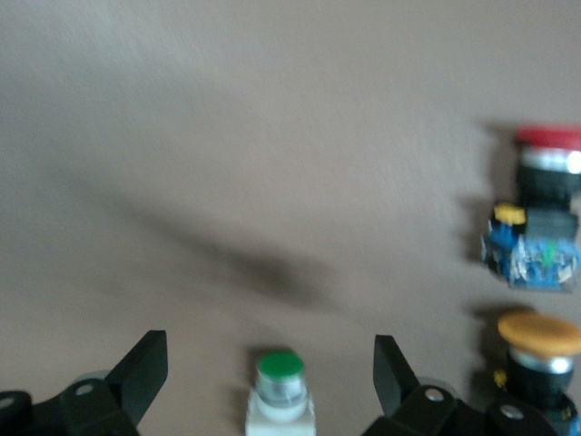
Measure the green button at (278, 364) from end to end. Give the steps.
Real size ≈ 2.5 cm
Edge pixels: (259, 364), (303, 364)
Apparent size = 303 - 259 = 44 px
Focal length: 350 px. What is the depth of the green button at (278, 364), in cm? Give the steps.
Distance = focal length * real size / apparent size = 350 * 2.5 / 44 = 19.9 cm
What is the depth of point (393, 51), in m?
0.173
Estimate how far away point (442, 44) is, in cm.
17.2
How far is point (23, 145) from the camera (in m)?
0.178
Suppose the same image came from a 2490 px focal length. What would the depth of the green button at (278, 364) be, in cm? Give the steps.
Distance = focal length * real size / apparent size = 2490 * 2.5 / 44 = 141.5 cm
